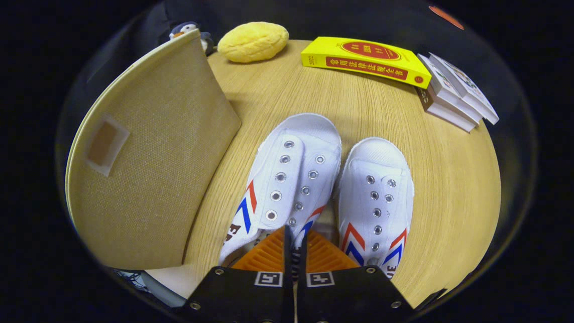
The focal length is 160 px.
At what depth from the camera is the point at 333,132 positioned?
158 millimetres

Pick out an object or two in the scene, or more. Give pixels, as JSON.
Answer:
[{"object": "round wooden table", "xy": [450, 177]}]

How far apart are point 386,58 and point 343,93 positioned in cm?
12.5

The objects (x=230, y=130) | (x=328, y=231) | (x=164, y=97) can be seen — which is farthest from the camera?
(x=230, y=130)

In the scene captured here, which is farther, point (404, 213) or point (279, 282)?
point (404, 213)

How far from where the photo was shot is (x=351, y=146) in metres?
0.191

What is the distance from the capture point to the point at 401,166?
0.131 meters

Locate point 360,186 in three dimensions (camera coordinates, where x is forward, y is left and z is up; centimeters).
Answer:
(13.1, -6.3, -2.4)

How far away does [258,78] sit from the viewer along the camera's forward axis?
0.280m

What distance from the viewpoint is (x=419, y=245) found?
0.122 metres

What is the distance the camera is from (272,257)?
0.093 m

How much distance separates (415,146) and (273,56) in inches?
14.53

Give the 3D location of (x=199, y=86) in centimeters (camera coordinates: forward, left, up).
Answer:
(12.8, 8.5, 8.3)

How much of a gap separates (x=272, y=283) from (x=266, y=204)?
0.072 m

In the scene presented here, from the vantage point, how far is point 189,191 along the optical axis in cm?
15.6

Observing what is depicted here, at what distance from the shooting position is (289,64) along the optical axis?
0.962 feet

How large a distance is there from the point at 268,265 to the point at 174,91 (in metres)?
0.166

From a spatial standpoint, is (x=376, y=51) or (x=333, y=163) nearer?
(x=333, y=163)
